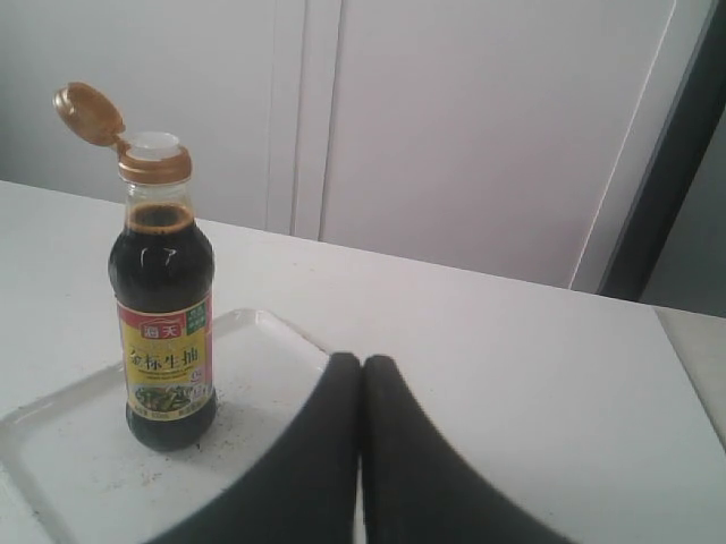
### Given 50 cm, is the point at 369,168 nearer the camera than that?
No.

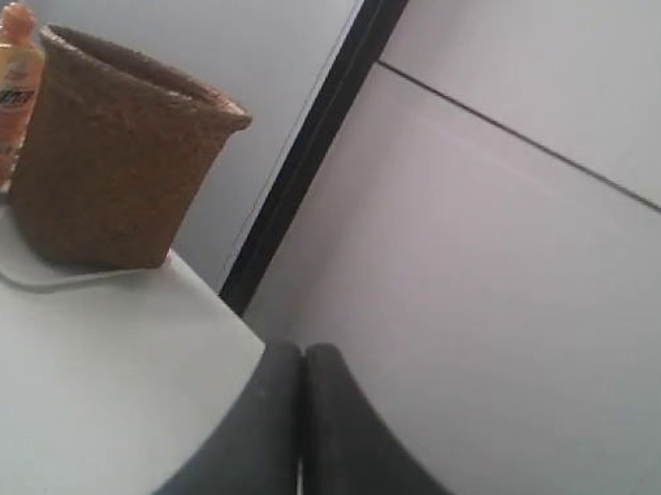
### Given 210 cm, is the point at 311,22 nearer the camera than that?
Yes.

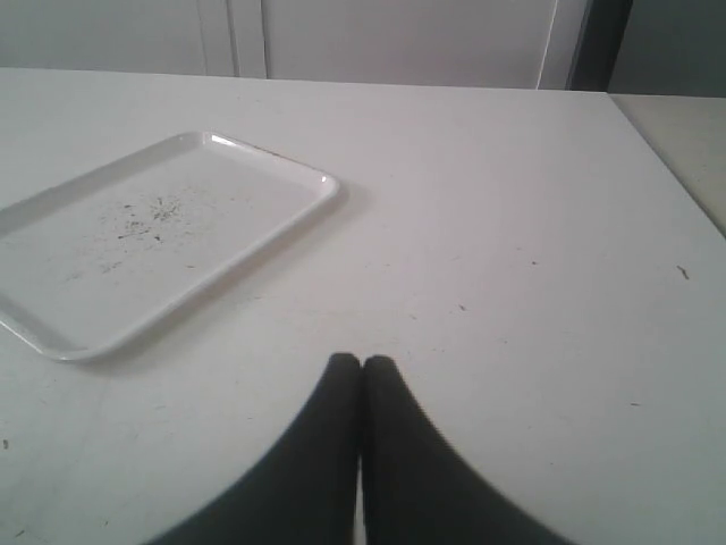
### Given 90 cm, is the point at 155,66 nearer the camera than that?
No.

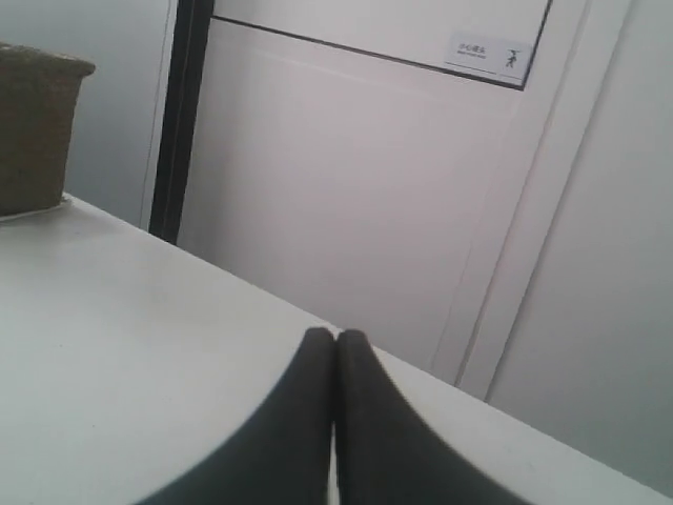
### Given 33 cm, is the point at 45,128 nearer the camera than that?
No.

